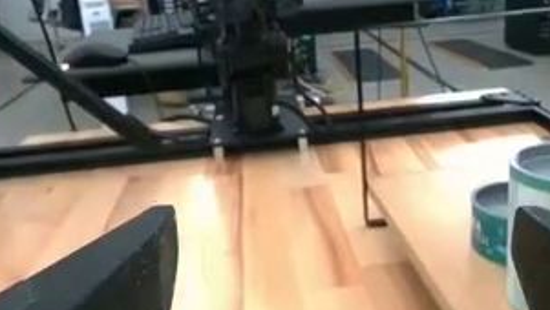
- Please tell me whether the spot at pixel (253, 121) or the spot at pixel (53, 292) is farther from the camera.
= spot at pixel (253, 121)
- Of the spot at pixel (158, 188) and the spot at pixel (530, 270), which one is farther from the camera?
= spot at pixel (158, 188)
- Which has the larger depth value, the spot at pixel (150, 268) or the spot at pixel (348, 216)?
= spot at pixel (348, 216)
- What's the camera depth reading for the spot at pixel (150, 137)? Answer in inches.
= 30.1
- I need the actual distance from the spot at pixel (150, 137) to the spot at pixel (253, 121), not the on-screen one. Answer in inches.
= 5.2
